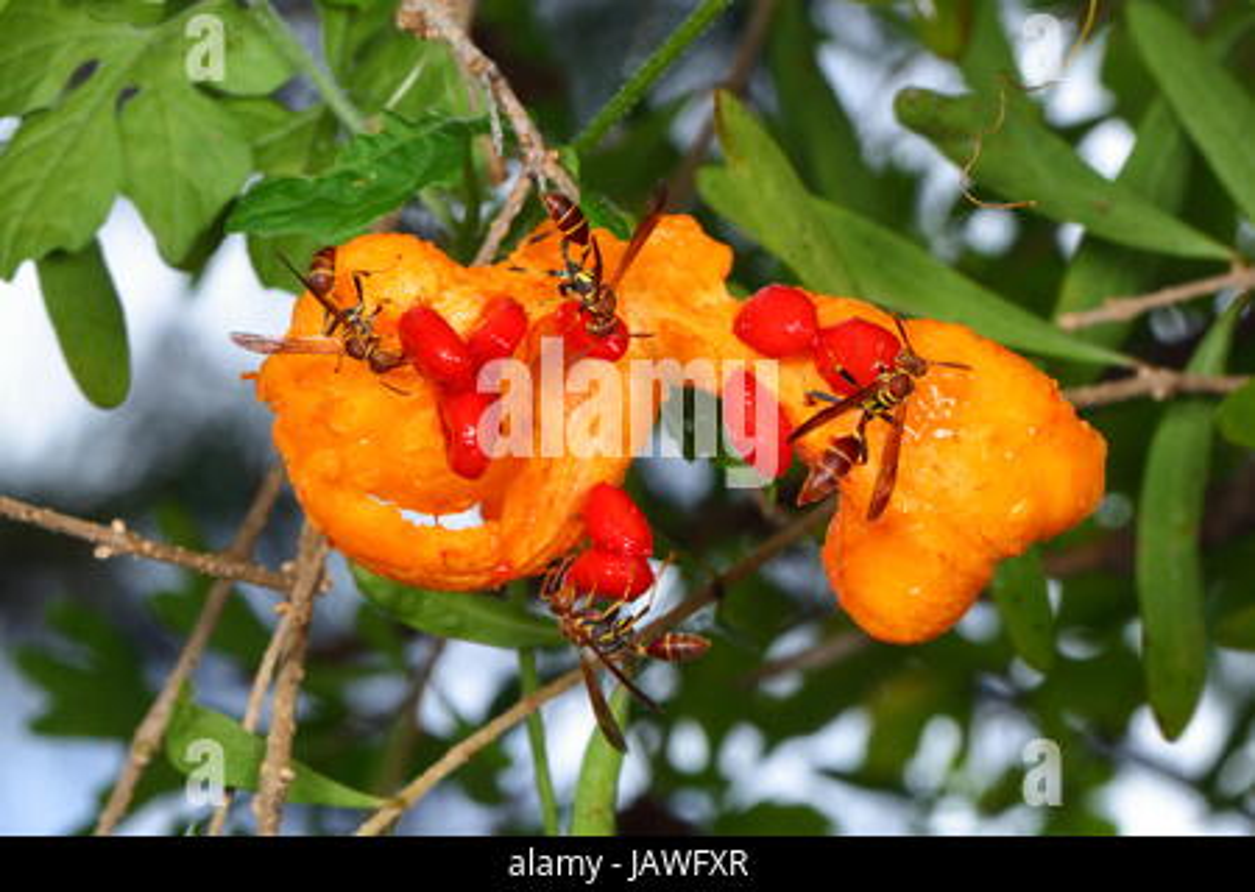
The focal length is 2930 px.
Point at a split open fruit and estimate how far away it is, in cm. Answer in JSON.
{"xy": [684, 308], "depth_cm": 28.4}
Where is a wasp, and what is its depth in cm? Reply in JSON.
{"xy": [871, 408], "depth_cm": 27.4}
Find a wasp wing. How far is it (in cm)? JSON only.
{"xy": [888, 464], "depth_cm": 27.4}
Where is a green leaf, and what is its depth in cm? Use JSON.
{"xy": [1175, 547], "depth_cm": 35.5}
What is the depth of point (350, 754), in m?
0.44
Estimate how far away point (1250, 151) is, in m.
0.35
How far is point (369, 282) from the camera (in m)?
0.27
